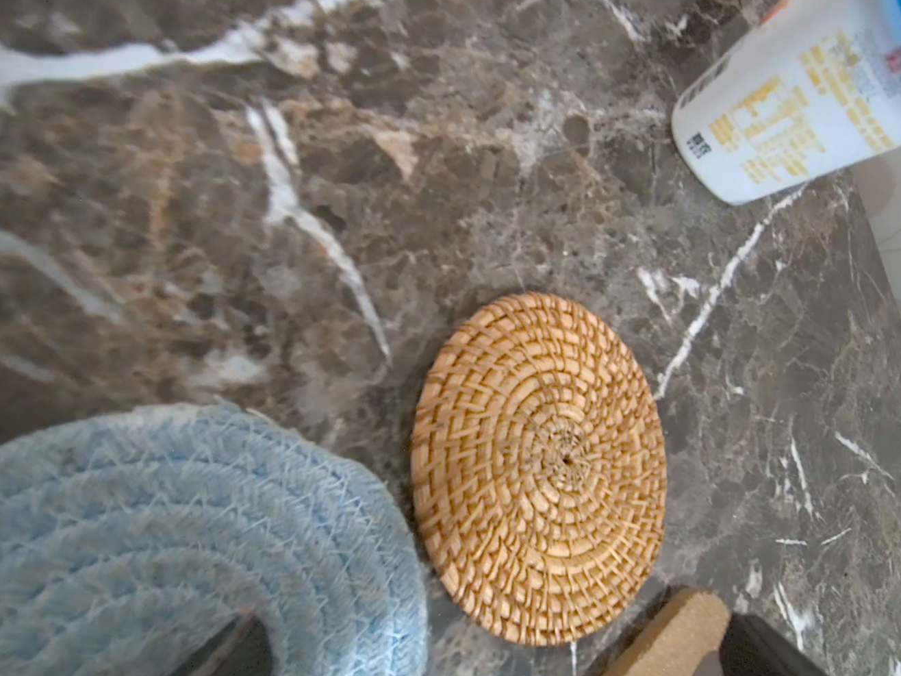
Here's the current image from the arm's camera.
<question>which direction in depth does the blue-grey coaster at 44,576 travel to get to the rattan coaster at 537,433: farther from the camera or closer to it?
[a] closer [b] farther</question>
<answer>b</answer>
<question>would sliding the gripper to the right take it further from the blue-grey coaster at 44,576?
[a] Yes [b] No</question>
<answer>a</answer>
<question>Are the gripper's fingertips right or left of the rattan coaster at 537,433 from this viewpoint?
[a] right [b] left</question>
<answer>b</answer>
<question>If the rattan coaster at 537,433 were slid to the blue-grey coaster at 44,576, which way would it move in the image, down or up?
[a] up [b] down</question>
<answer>b</answer>
